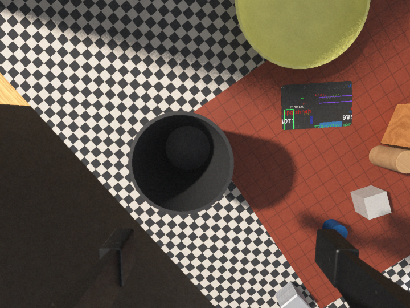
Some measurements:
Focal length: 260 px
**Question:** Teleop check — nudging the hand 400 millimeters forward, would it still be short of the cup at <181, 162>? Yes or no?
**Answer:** No.

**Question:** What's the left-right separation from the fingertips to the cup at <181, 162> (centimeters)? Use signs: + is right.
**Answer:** -3.9

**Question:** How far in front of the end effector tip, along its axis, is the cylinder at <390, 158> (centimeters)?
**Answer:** 16.5

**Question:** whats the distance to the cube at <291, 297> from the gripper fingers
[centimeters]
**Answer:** 25.9

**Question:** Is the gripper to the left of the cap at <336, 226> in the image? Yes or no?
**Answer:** Yes.

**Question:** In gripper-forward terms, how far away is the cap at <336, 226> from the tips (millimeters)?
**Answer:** 181

